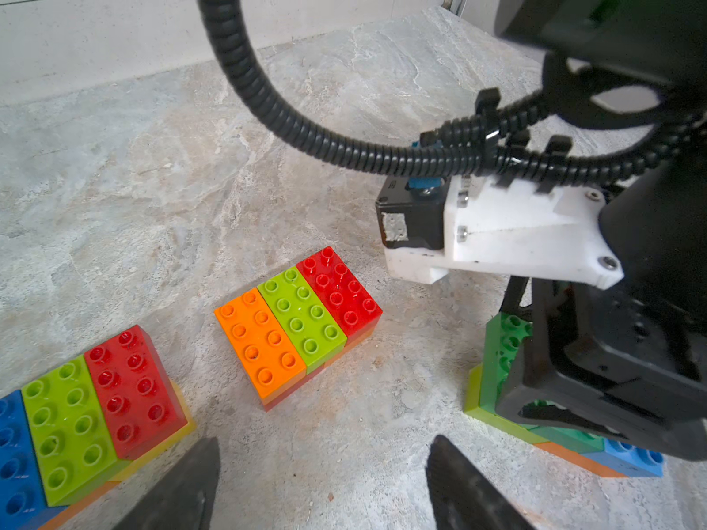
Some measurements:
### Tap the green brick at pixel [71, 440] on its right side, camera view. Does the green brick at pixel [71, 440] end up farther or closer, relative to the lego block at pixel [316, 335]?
farther

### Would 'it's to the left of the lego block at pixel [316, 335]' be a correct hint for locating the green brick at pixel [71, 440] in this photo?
yes

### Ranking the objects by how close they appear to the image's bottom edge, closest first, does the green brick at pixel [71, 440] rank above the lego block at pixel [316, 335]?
yes

